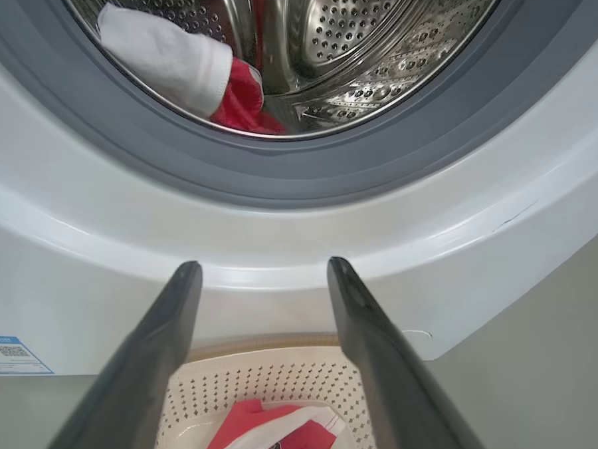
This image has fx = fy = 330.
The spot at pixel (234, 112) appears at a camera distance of 25.0 cm.
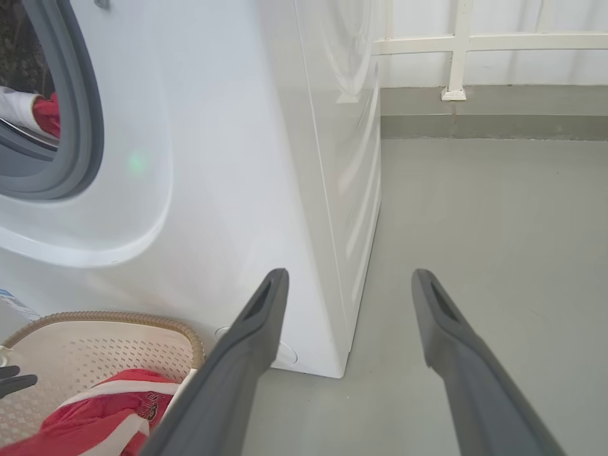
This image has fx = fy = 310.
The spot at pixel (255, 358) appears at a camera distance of 7.7 cm.
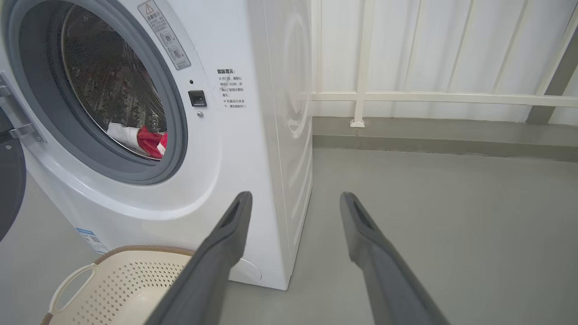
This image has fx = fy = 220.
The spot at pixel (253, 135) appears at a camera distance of 28.3 cm.
